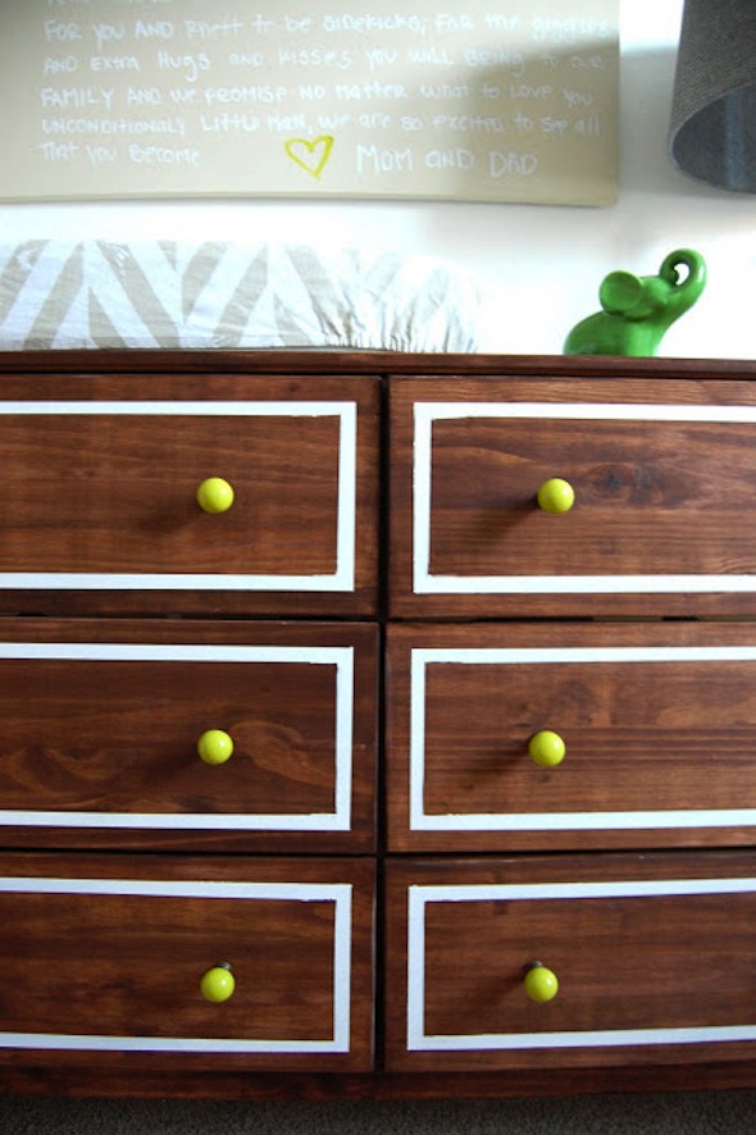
Estimate the distance between the camera and the green ceramic elephant figurine located at column 640, row 308.
0.840 metres

distance camera the spot at column 221, row 415
0.737 metres

What's the range from the camera to the spot at column 465, row 483?
0.737 metres

Based on this photo, what's the distance between the spot at column 465, row 483 and the green ceramic elephant figurine located at column 640, row 308?
0.257 metres

Tell me the distance from the camera to the spot at column 247, row 939.
0.762 metres

How far apart are the spot at column 221, row 415 and the spot at column 247, row 939 in real space, point to point?
0.424 metres

